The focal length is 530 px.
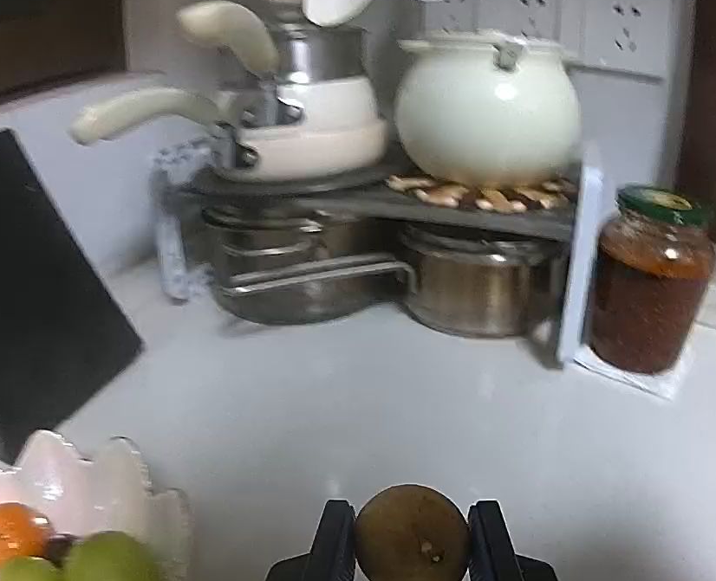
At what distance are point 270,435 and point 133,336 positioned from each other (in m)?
0.177

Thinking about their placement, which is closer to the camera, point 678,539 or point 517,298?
point 678,539

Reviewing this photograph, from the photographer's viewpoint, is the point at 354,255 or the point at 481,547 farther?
the point at 354,255

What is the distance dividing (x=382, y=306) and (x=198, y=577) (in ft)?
1.080

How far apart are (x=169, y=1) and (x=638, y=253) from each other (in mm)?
529

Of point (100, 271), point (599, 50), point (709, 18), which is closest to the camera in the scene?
point (709, 18)

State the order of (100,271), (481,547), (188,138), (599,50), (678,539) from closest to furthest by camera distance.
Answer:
(481,547) → (678,539) → (599,50) → (100,271) → (188,138)

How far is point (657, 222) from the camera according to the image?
1.153 ft

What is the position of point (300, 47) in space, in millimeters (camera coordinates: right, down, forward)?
(-52, -209, 421)

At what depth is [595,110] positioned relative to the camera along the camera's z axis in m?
0.474

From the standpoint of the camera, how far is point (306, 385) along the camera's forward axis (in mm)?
409

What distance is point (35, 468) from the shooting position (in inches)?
10.21

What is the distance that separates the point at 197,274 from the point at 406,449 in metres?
0.325

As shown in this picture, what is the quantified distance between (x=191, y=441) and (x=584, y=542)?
0.269 meters

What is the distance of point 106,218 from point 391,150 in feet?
0.971

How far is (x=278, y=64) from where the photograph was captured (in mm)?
418

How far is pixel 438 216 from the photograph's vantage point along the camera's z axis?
39.3 cm

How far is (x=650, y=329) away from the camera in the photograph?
375 millimetres

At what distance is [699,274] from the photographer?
351 millimetres

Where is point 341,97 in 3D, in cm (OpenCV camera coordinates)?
(-1.7, -17.0, 44.6)

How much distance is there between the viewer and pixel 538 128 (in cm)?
38.9

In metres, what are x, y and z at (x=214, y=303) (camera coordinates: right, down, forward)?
(-0.152, 0.011, 0.554)

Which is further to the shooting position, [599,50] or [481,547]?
[599,50]
